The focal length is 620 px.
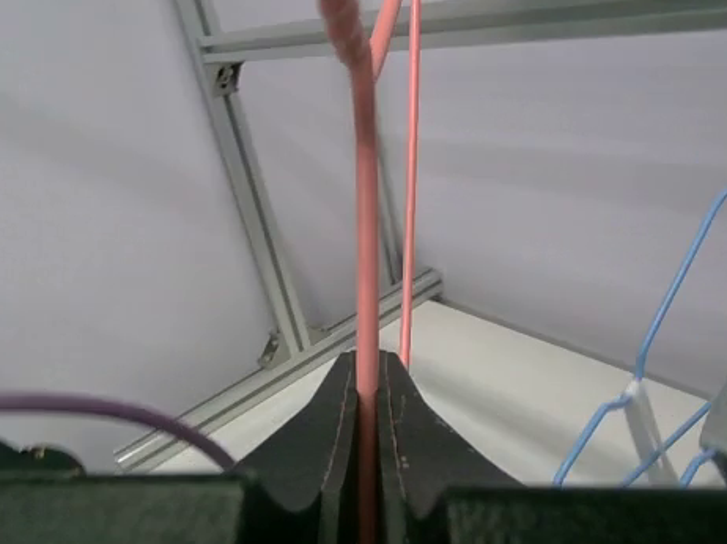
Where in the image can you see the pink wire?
(367, 195)

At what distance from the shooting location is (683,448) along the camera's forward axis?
2.221ft

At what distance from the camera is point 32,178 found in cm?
72.7

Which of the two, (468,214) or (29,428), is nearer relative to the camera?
(29,428)

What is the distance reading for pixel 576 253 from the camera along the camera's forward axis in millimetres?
837

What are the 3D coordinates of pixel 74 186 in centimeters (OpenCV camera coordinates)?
(-35.3, -10.5, 75.7)

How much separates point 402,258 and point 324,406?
41.01 inches

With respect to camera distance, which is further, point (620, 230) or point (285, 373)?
point (285, 373)

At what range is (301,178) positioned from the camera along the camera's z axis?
99.2 centimetres

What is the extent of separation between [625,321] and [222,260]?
1.879ft

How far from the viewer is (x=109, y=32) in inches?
29.10

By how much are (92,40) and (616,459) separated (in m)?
0.777

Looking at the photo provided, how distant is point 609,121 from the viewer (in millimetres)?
723

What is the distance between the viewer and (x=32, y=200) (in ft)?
2.402

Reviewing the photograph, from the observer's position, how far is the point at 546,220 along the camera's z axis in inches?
33.65

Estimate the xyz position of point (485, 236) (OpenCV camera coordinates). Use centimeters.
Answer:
(19.1, -5.5, 96.1)

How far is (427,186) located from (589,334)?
1.149 feet

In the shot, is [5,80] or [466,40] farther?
[5,80]
